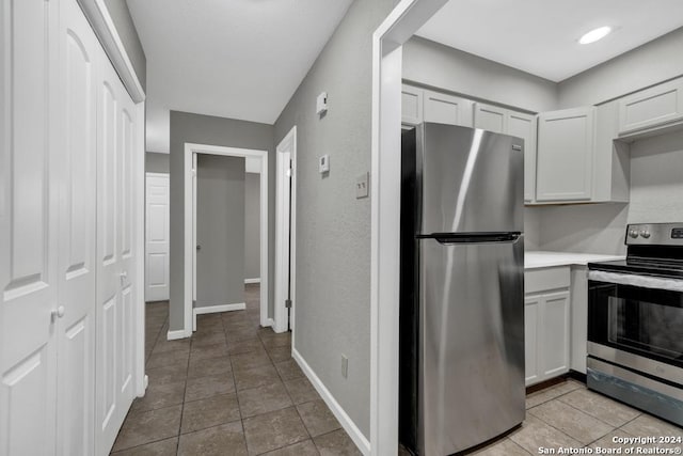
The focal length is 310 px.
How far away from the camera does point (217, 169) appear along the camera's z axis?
426 centimetres

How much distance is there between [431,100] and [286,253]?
2.13 meters

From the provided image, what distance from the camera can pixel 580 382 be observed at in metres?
2.33

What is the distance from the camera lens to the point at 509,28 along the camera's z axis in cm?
216

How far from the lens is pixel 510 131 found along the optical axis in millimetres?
2576

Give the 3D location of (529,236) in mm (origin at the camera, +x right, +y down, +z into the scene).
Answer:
(1890, 86, 3135)

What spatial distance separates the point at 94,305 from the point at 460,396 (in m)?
1.75

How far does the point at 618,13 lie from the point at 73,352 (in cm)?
350

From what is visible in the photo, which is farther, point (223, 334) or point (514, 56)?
point (223, 334)

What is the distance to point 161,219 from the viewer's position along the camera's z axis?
5.07m

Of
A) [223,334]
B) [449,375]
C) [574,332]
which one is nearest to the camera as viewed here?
[449,375]

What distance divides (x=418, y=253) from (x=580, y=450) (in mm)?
1359

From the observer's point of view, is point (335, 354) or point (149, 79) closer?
point (335, 354)

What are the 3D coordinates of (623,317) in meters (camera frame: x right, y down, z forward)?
(1.88, 0.60, 2.08)

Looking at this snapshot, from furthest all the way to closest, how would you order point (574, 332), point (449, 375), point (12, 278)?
point (574, 332) → point (449, 375) → point (12, 278)

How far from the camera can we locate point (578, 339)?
230cm

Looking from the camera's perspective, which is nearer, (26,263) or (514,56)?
(26,263)

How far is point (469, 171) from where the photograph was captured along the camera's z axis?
154cm

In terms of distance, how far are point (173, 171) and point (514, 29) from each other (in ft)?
10.7

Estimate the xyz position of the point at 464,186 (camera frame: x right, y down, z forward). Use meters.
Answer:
(0.61, -0.20, 1.54)

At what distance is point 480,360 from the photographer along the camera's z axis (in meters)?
1.58

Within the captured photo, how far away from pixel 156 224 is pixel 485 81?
16.3 feet

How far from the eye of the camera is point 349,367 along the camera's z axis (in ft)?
5.91
